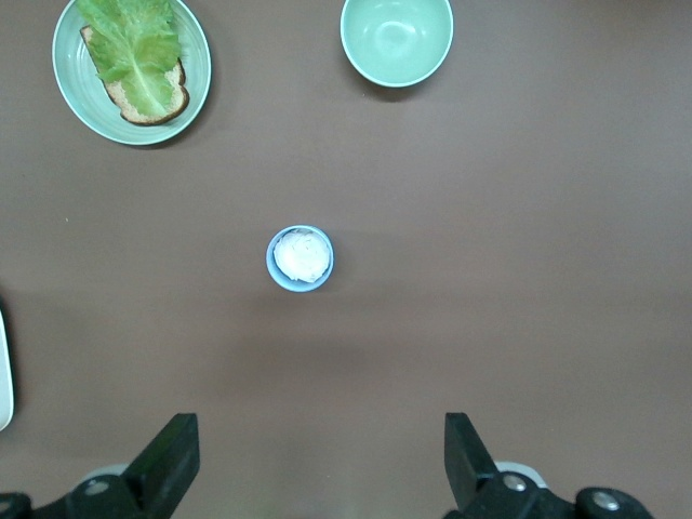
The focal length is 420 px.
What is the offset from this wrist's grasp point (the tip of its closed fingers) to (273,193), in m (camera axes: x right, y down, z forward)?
(-0.095, -0.160, 0.412)

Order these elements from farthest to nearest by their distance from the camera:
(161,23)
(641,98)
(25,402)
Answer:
(25,402)
(641,98)
(161,23)

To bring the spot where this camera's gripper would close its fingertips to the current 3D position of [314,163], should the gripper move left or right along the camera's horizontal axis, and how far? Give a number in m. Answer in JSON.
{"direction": "left", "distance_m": 0.038}

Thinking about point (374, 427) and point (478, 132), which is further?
point (374, 427)

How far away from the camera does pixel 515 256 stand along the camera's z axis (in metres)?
0.594

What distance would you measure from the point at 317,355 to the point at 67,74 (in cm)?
50.3

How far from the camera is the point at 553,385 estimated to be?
628 millimetres

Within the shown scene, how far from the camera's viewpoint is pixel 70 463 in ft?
2.123

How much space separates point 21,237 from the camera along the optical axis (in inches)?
23.02

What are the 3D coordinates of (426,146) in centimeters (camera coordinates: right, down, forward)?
(10.5, -15.9, 56.7)

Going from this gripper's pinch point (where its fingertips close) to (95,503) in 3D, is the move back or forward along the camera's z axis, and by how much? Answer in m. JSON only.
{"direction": "back", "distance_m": 0.066}

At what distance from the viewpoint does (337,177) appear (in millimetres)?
574

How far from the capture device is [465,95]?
55.5cm

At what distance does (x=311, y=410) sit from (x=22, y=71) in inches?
23.99

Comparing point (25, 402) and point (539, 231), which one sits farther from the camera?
point (25, 402)

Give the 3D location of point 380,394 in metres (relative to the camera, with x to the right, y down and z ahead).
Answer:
(0.046, 0.195, 0.629)

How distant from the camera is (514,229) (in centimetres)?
58.7

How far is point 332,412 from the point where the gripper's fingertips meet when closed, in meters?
0.497

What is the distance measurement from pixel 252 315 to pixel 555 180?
46.6 cm

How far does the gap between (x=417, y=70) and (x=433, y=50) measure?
0.102 feet

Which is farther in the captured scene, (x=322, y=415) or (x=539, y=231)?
(x=322, y=415)

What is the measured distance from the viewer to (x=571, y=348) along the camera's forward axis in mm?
618

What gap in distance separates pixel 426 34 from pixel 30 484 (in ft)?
2.900

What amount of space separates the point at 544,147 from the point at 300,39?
14.05 inches

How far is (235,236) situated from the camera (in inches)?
23.09

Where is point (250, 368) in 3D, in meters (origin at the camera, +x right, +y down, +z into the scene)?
(-0.147, 0.154, 0.621)

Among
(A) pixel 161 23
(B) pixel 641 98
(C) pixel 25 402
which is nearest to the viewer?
(A) pixel 161 23
